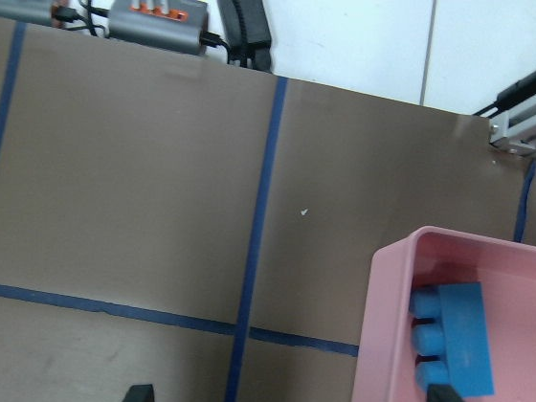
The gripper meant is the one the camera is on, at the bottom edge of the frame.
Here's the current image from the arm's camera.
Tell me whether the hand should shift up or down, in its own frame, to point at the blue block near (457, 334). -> Down
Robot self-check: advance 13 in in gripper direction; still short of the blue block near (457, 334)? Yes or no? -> No
